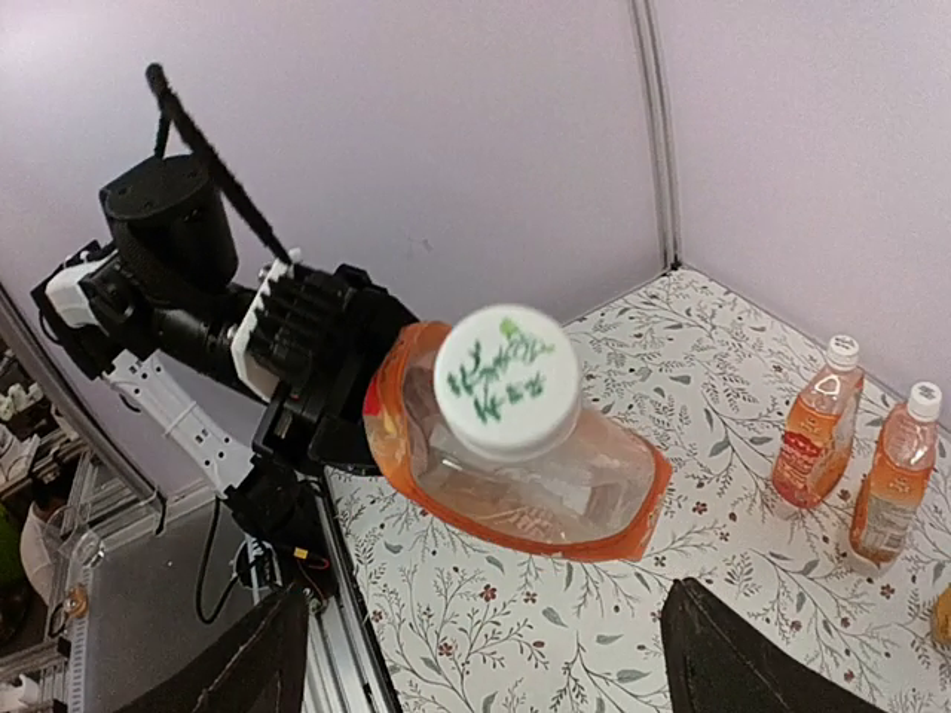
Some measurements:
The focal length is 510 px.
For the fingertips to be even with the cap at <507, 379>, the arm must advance 50 mm.
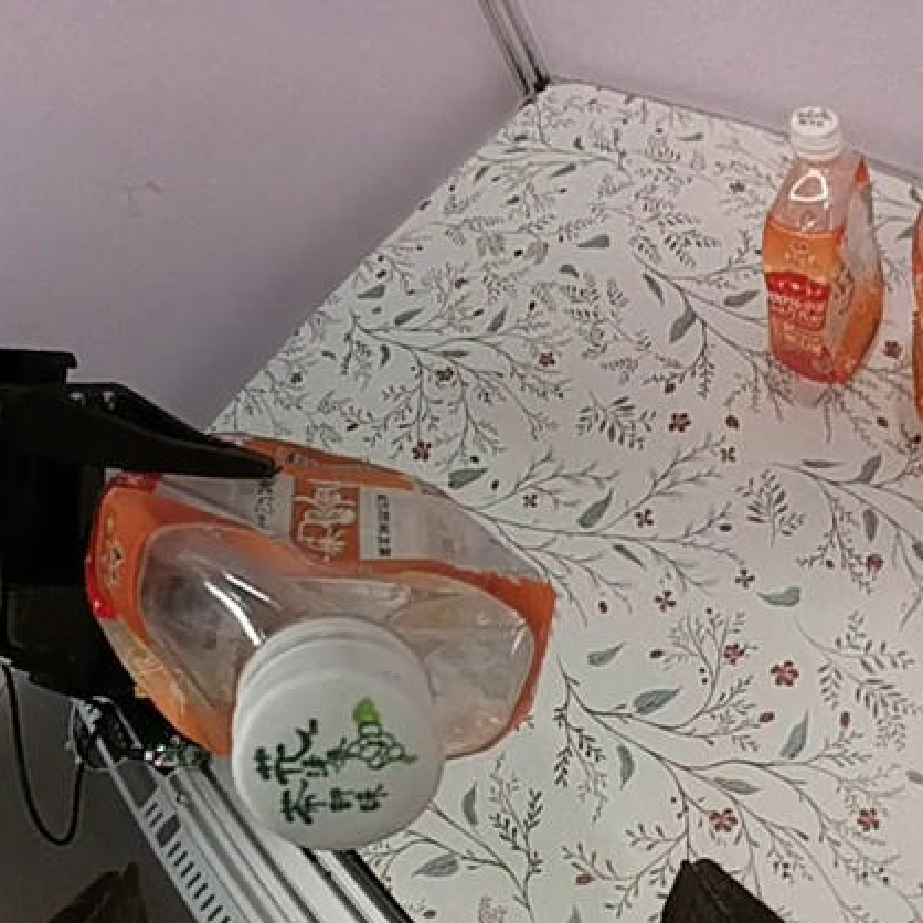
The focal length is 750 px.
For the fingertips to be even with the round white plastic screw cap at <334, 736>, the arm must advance 13 mm.
